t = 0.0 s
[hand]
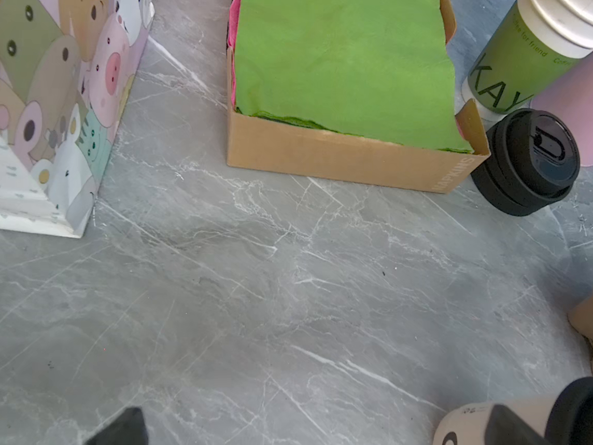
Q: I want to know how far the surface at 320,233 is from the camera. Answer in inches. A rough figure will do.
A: About 11 inches from the camera.
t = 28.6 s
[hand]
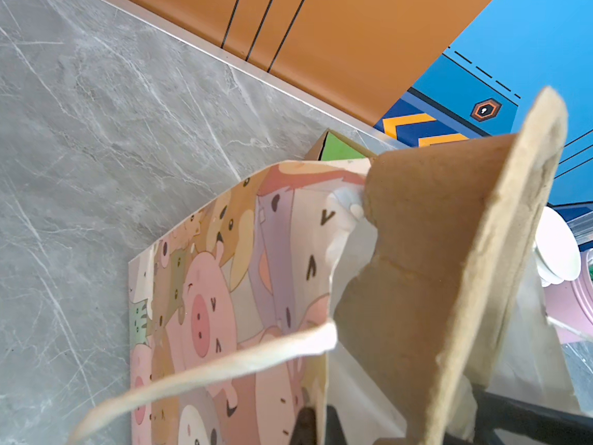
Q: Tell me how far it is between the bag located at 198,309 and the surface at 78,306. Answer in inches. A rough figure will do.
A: Around 7 inches.
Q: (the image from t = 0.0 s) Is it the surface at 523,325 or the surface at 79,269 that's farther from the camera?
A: The surface at 523,325, by depth.
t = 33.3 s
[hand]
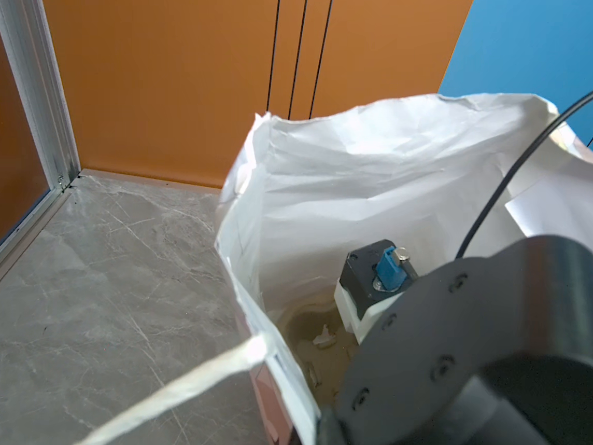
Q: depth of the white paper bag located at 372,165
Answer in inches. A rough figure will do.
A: The camera is 7 inches from the white paper bag located at 372,165.
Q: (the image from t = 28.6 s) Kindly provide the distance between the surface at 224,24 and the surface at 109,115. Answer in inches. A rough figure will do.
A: Estimated: 8 inches.
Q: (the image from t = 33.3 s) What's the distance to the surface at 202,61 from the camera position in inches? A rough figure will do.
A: I'd say 22 inches.
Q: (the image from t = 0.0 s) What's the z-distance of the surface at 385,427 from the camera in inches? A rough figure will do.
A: 9 inches or so.
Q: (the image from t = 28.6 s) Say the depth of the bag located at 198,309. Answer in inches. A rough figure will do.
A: Roughly 8 inches.
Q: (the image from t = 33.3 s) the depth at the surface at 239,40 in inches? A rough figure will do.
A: Somewhere near 21 inches.
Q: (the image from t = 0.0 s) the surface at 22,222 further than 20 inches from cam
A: nope
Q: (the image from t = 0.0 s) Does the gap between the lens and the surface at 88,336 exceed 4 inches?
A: yep
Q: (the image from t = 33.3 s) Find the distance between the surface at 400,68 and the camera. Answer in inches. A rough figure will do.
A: Maybe 21 inches.
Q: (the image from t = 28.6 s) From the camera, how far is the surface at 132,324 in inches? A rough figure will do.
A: Close to 12 inches.
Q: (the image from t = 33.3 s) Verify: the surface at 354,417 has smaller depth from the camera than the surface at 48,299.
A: yep
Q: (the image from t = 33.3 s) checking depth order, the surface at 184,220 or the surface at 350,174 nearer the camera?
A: Should be the surface at 350,174.
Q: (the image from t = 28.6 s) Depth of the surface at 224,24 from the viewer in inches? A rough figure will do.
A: 19 inches, roughly.
